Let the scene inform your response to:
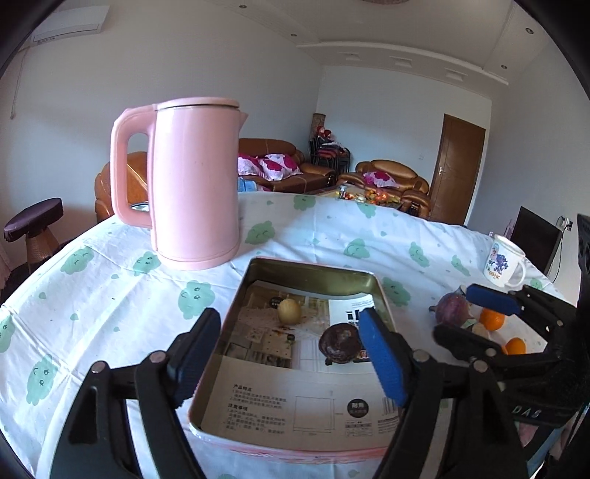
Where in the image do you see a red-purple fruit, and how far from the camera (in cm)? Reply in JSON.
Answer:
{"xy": [451, 310], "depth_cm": 21.6}

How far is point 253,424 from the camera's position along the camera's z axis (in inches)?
5.12

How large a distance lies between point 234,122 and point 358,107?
4537 millimetres

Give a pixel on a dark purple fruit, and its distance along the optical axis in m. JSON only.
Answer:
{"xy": [339, 344], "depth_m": 0.186}

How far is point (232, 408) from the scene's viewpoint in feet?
0.456

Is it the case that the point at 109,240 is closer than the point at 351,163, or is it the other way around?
the point at 109,240

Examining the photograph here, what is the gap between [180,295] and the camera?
244 mm

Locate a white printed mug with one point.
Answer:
[503, 263]

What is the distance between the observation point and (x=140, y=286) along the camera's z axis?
0.242m

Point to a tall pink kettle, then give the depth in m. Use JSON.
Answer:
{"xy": [195, 181], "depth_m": 0.251}

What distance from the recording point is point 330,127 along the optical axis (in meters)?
4.077

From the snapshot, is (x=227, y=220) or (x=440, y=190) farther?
(x=440, y=190)

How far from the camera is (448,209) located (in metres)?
3.458

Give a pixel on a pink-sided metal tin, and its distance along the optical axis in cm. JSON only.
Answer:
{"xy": [317, 273], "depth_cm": 26.1}

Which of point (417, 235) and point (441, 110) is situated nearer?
point (417, 235)

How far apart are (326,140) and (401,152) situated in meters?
1.458

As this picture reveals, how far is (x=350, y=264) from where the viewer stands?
1.157 ft

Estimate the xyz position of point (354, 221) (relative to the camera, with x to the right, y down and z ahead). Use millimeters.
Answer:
(129, -59, 430)

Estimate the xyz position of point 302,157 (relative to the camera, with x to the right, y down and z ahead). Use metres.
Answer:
(0.236, -1.645, 3.681)

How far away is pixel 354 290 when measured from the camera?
0.873 ft

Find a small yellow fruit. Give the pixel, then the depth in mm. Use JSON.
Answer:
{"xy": [290, 311], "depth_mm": 221}

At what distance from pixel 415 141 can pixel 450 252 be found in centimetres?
407.1

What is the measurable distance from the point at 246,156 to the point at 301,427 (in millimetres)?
2621
